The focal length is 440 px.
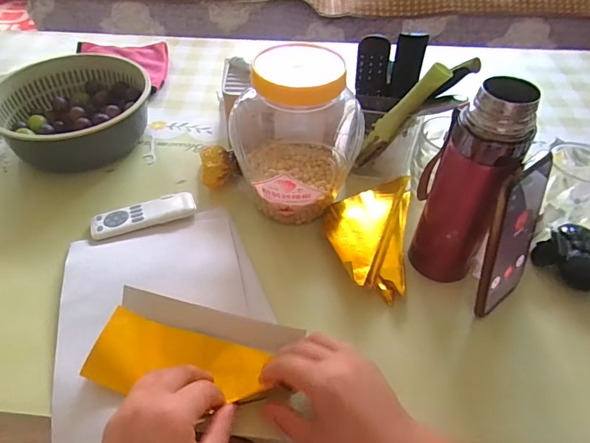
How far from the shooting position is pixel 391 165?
60.5cm

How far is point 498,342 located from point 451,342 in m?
0.047

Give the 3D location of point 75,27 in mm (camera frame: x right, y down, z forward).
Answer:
(-682, -601, 1319)

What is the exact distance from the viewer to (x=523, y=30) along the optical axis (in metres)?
1.313

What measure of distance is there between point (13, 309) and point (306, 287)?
0.320 metres

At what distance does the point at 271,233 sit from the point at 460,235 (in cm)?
21.5

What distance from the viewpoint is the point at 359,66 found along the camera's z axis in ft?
2.021

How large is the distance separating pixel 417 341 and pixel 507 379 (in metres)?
0.085

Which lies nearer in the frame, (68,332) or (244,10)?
(68,332)

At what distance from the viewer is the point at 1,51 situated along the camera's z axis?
2.813ft

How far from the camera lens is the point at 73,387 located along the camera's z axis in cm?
38.9

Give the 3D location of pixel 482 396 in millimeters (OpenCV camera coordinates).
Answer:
(172, 162, 418)

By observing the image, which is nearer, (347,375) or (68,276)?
(347,375)

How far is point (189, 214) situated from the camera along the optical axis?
0.542 metres

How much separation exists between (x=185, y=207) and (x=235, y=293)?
0.142m

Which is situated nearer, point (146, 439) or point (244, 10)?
point (146, 439)

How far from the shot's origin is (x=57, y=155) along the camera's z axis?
0.601 meters

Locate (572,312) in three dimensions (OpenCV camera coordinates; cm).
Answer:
(29.3, 9.6, 48.8)

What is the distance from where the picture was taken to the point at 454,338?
18.03 inches

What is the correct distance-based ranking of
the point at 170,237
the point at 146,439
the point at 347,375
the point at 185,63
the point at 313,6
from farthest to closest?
the point at 313,6, the point at 185,63, the point at 170,237, the point at 347,375, the point at 146,439

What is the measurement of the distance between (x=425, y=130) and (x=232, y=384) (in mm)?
377

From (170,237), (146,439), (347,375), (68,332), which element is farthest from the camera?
(170,237)

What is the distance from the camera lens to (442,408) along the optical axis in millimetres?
407
